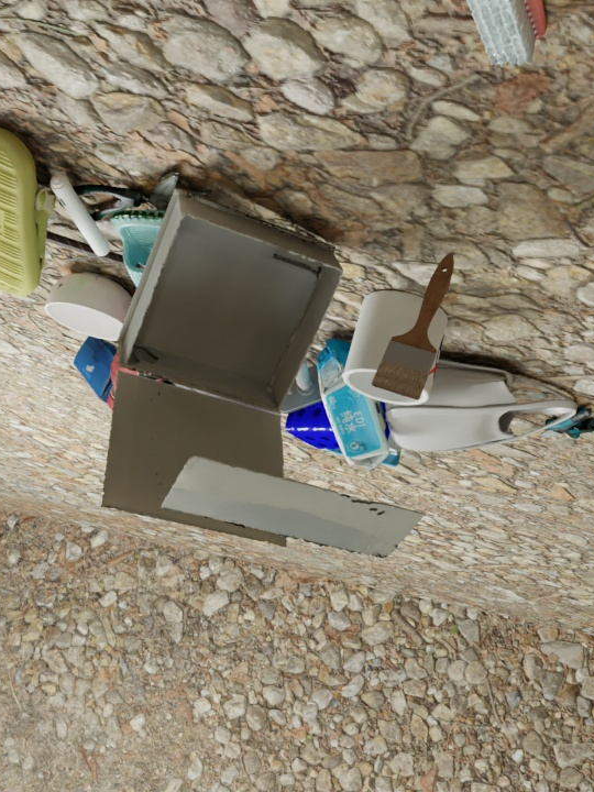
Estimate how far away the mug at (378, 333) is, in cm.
106.2
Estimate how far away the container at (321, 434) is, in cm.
132.4
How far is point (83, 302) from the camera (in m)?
1.18
